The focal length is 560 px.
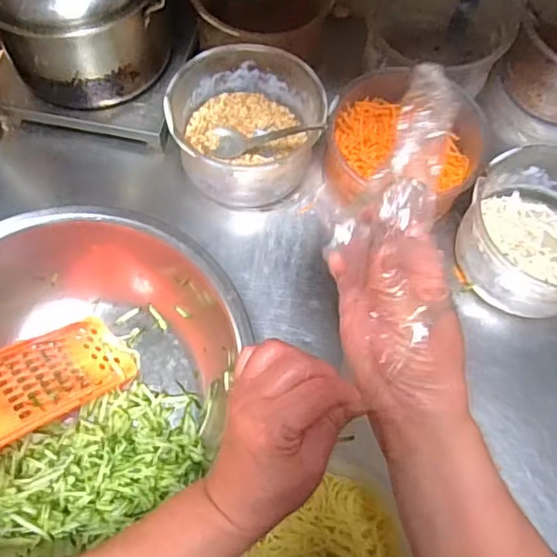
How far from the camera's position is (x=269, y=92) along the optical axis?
71.8 centimetres

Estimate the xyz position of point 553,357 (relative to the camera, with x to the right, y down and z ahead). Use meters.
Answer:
(0.302, 0.089, 0.633)

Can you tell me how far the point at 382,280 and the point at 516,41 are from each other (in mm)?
543

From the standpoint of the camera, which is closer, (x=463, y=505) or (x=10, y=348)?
(x=463, y=505)

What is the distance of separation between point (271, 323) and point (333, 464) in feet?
0.57

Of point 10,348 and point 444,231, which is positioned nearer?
point 10,348

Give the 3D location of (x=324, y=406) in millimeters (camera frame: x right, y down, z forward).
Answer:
(26, 75, 323)

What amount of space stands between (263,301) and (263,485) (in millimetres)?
335

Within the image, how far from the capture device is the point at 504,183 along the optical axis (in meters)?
0.67

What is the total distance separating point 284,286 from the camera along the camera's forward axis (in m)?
0.65

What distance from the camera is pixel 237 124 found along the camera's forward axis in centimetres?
71.8

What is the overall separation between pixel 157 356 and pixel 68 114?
1.119 feet

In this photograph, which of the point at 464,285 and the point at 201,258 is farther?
the point at 464,285

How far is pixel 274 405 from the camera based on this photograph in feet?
1.04

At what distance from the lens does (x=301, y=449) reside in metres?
0.33

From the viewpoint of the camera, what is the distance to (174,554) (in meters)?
0.31

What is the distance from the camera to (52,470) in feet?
1.74

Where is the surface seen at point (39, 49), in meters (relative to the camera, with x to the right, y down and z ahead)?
(-0.267, -0.253, 0.623)

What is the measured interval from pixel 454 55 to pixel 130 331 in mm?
605

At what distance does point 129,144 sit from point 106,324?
0.26 metres

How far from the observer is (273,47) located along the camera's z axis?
0.67 meters

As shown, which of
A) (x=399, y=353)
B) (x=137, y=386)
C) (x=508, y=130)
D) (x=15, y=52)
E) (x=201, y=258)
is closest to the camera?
(x=399, y=353)

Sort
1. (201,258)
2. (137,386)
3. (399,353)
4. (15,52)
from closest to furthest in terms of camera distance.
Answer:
1. (399,353)
2. (201,258)
3. (137,386)
4. (15,52)
